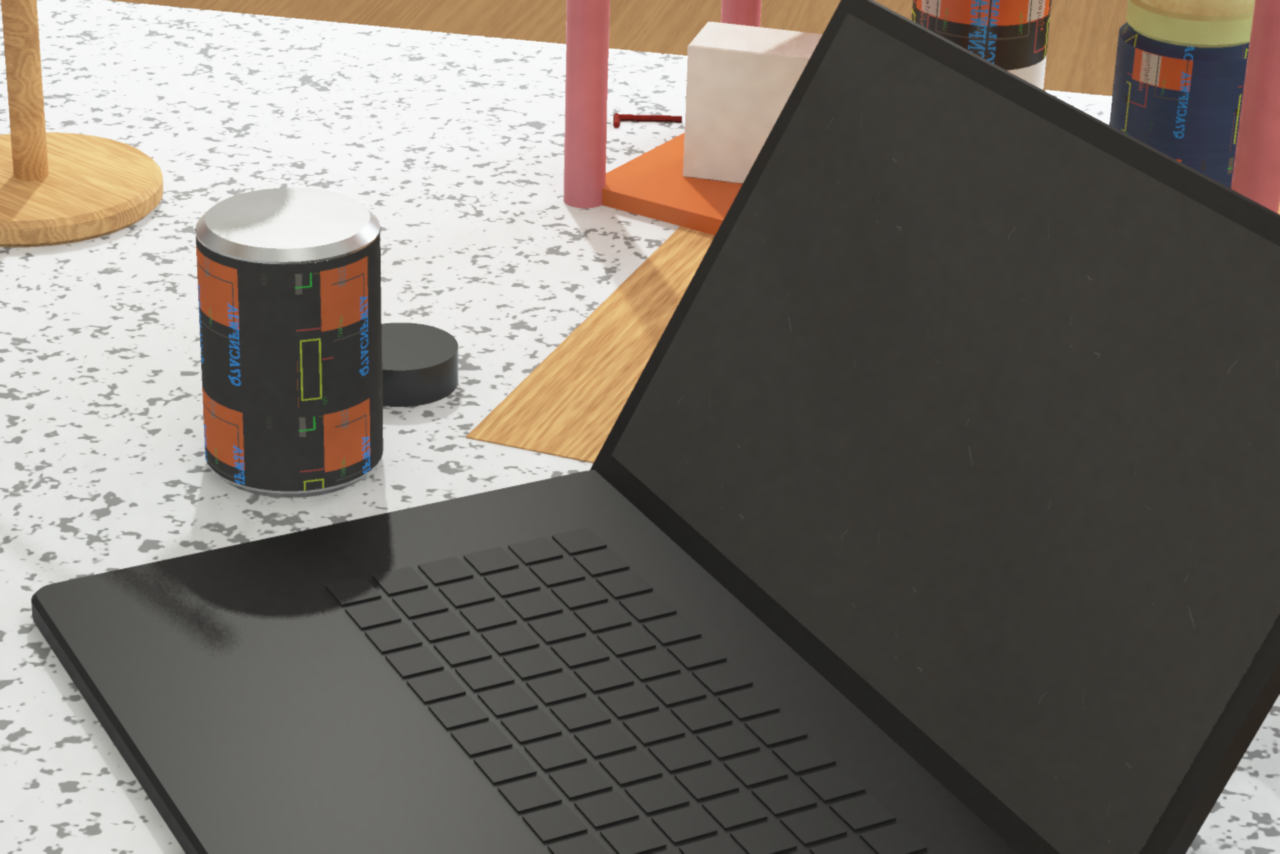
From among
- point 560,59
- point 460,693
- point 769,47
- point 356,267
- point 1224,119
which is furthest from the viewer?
point 560,59

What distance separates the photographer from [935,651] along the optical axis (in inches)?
38.47

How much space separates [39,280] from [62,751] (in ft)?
1.380

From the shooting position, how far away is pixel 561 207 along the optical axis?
1.454 metres

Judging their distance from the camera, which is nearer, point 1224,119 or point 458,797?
point 458,797

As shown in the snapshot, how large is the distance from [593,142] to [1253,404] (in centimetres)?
59.6

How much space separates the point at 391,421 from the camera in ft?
4.014

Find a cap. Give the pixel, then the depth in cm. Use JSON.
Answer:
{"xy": [417, 364], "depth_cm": 123.4}

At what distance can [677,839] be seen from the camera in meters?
0.921

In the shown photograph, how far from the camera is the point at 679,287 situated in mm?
1363

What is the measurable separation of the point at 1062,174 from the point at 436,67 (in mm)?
711

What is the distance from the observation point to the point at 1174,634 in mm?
897

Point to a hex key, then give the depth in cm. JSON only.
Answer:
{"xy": [645, 118], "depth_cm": 157.2}

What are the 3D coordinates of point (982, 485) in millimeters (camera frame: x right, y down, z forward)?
(119, 20, 984)

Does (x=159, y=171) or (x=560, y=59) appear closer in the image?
(x=159, y=171)

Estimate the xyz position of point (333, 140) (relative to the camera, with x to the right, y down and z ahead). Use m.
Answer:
(-0.166, -0.155, 1.534)

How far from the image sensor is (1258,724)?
870mm

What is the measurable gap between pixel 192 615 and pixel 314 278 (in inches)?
5.89

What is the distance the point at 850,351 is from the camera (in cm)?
105.9
